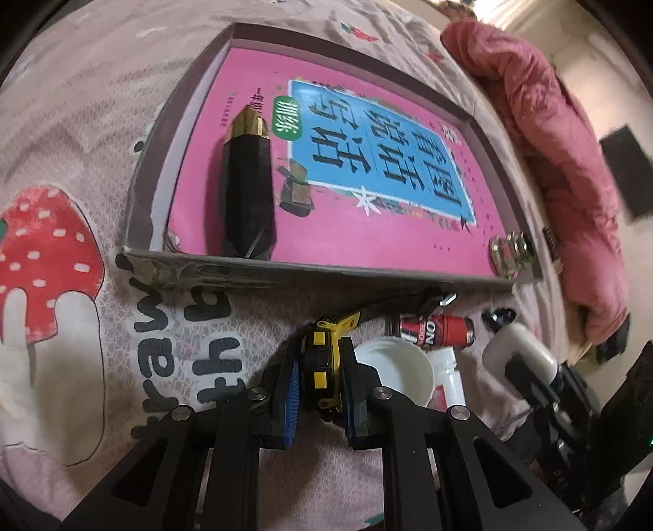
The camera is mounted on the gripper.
Estimate the distance from the camera to pixel column 376, row 479.
It's roughly 0.111 meters from the lens.
Checking: how far is pixel column 179, row 250 from my camera right now?
0.090 meters or so.
depth of pixel column 449, row 369
Roughly 0.124 meters from the viewpoint.
Measure how much further back pixel column 337, row 422 is relative to pixel column 196, row 262.
That's about 0.026 meters.
Work out how far pixel column 175, row 314 is from the camera's viewpoint.
I'd estimate 0.092 meters.
